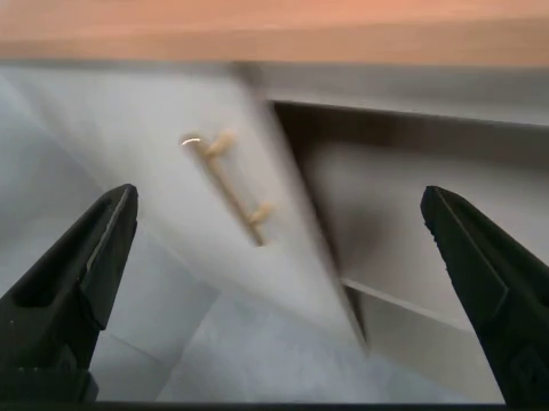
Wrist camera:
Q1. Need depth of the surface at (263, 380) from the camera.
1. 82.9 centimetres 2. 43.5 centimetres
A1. 1

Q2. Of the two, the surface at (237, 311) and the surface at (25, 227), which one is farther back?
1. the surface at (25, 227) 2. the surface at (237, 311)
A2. 2

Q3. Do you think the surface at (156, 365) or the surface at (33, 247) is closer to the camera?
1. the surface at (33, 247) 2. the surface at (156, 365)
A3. 1

